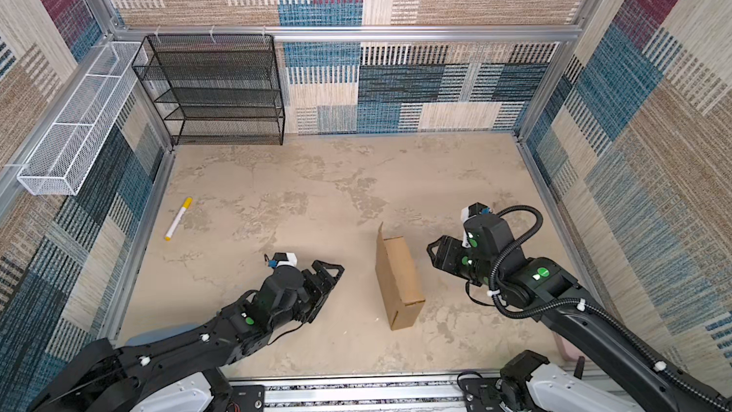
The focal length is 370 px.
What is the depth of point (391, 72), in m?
1.108
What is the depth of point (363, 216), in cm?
103.8
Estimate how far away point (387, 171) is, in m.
1.157
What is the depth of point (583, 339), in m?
0.494
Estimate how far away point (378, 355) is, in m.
0.808
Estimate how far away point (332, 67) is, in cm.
109.0
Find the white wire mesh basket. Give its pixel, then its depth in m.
(63, 159), 0.718 m
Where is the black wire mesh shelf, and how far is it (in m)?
(210, 89), 1.126 m
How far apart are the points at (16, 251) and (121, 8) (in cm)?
60.4
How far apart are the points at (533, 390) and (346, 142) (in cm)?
81.5
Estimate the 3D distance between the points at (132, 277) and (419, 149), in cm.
91.4
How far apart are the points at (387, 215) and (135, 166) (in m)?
0.740
